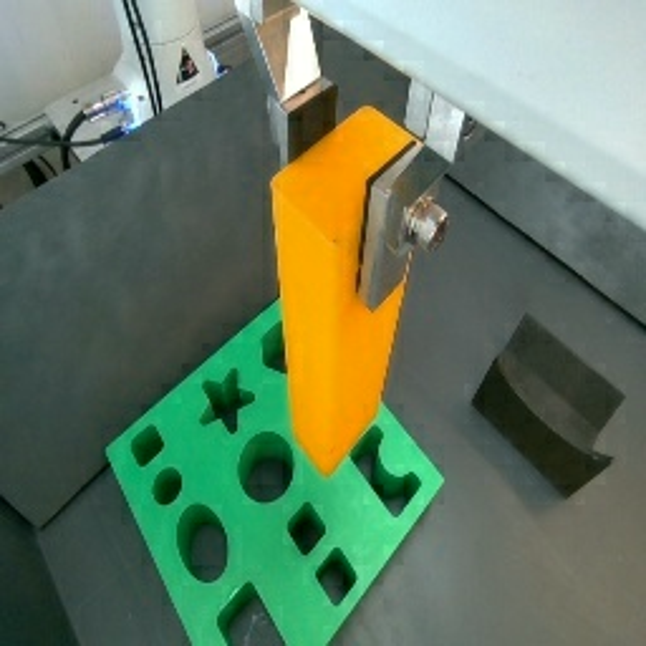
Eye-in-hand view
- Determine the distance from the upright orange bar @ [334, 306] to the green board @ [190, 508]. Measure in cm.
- 28 centimetres.
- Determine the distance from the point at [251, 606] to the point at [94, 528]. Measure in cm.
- 17 centimetres.
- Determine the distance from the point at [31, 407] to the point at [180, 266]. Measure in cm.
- 18 centimetres.
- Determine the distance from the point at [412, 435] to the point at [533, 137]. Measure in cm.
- 40 centimetres.
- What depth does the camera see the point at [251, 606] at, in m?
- 0.36 metres.
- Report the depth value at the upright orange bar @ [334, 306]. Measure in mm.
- 140 millimetres.
